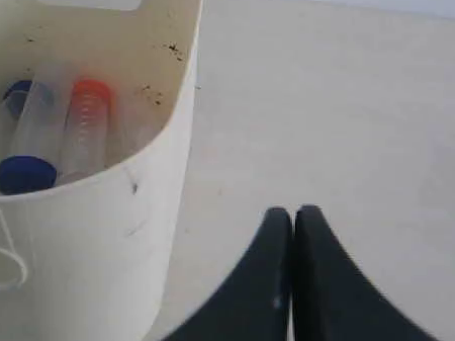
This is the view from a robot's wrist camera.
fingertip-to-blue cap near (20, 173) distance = 28 centimeters
